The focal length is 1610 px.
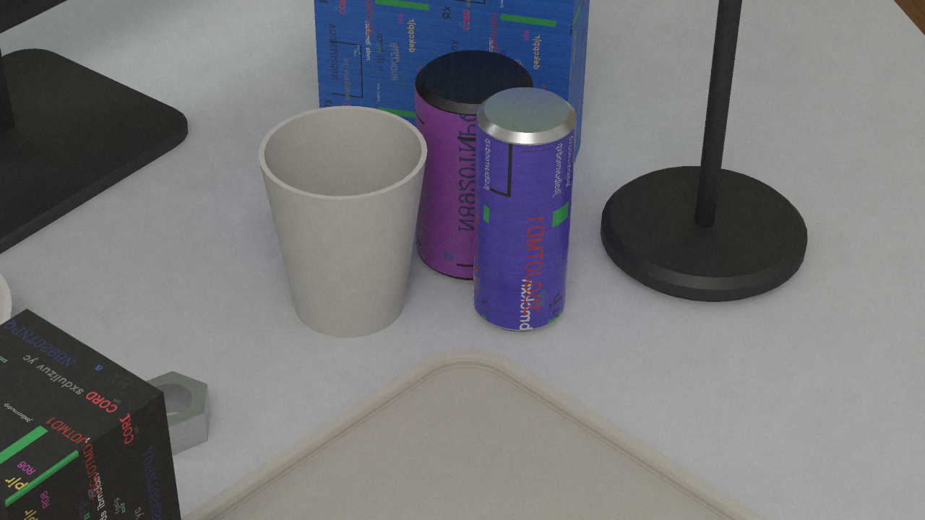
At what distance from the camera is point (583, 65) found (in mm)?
1013

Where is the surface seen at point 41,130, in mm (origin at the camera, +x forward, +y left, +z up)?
(1052, 275, 85)

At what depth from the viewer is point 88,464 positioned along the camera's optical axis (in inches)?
21.20

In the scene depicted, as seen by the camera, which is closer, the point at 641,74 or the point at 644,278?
the point at 644,278

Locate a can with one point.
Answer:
[522,207]

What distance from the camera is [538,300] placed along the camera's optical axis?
0.894 meters

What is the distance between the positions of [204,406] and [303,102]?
329 mm

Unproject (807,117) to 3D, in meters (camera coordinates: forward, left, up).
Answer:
(1.093, -0.234, 0.097)

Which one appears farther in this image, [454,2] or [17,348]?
[454,2]

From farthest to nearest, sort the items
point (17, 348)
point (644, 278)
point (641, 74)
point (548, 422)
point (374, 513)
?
point (641, 74)
point (644, 278)
point (548, 422)
point (374, 513)
point (17, 348)

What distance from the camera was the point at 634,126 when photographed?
3.551ft

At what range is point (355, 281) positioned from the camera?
2.866ft

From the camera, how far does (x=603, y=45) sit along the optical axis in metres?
1.167

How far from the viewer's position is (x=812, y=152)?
105.9 centimetres

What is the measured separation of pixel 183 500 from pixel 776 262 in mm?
367

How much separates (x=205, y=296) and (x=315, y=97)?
0.223 meters

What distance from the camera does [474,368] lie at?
34.68 inches

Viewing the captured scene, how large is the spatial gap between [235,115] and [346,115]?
0.206m
